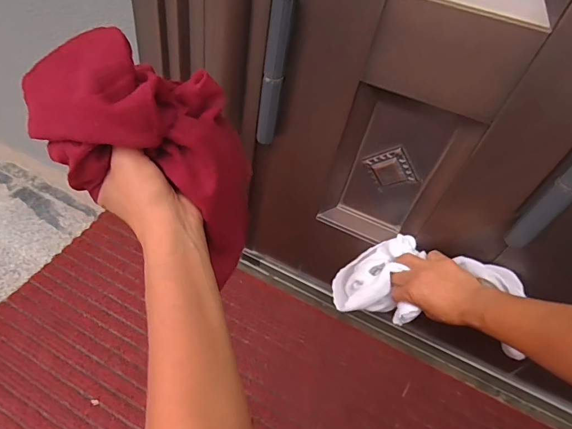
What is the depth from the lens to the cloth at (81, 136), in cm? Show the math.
Edges: (23, 76), (245, 228)
Real size across the line of sight: about 23.5 cm
Size in the image = sqrt((245 - 23)^2 + (228 - 76)^2) = 269 px
Focal length: about 380 px
Distance = focal length * real size / size in the image = 380 * 23.5 / 269 = 33.2 cm
